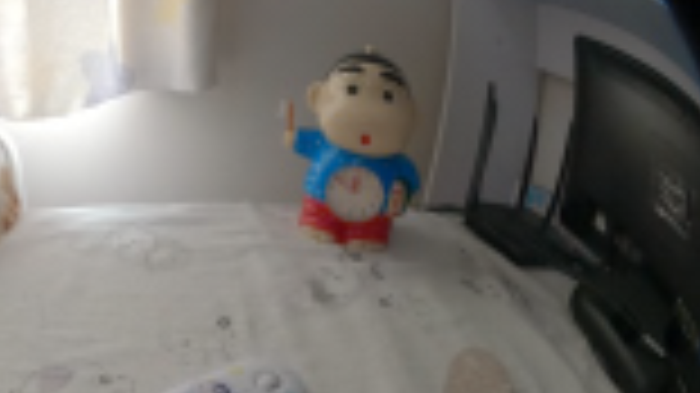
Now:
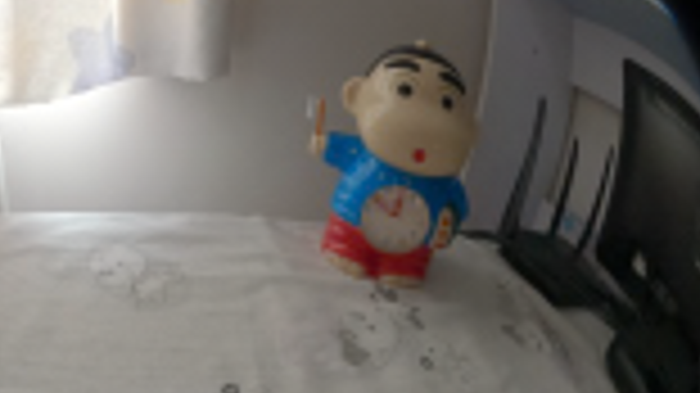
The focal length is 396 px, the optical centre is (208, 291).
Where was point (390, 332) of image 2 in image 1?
[354, 280]
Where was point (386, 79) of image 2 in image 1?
[338, 81]
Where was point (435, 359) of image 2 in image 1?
[393, 300]
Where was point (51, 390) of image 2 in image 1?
[87, 327]
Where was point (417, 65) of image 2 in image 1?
[362, 68]
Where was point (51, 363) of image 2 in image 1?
[86, 310]
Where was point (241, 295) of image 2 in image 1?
[232, 259]
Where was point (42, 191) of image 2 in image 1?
[57, 196]
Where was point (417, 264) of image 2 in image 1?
[379, 231]
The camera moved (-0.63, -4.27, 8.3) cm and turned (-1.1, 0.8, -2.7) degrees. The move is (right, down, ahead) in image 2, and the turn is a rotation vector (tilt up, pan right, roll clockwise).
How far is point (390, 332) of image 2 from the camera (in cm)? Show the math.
In image 1: (354, 280)
Lens distortion: too large to triangulate
Depth by eye ≈ 29.7 cm
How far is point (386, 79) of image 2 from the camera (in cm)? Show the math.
In image 1: (338, 81)
Lens distortion: too large to triangulate
Depth by eye ≈ 26.4 cm
